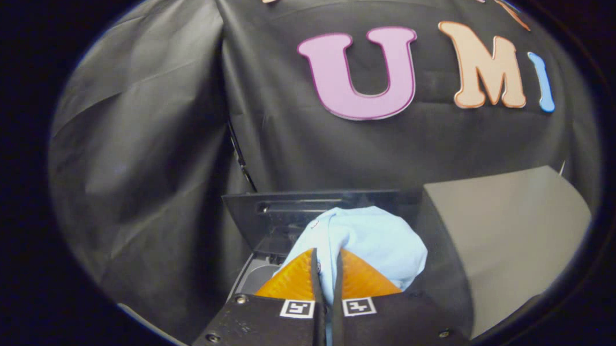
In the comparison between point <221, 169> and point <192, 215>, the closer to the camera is point <192, 215>.
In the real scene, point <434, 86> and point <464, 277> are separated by 47.7 cm, point to point.
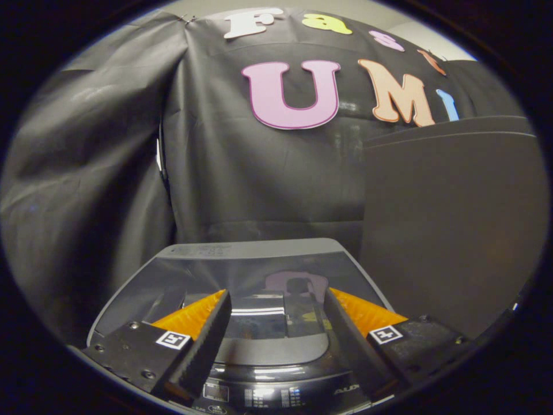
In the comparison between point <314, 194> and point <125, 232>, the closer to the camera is point <125, 232>.
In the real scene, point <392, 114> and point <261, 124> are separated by 42.4 cm, point to point.
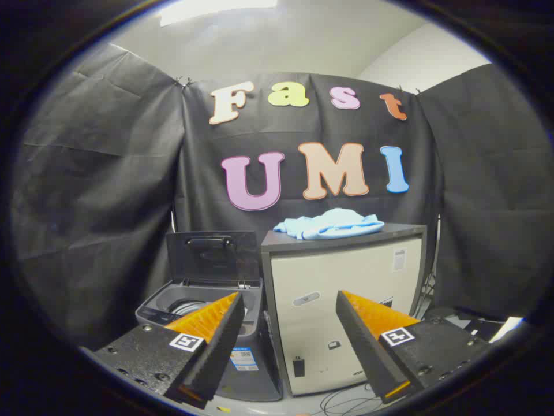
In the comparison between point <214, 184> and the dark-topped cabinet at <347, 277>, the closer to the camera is the dark-topped cabinet at <347, 277>.
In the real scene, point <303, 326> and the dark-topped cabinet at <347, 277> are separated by 16.7 cm, point to point.
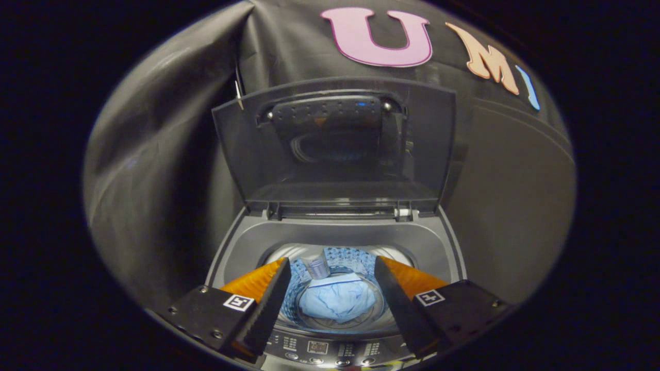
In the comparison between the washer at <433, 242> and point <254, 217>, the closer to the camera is the washer at <433, 242>.
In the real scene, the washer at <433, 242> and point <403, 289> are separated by 18.1 cm, point to point.
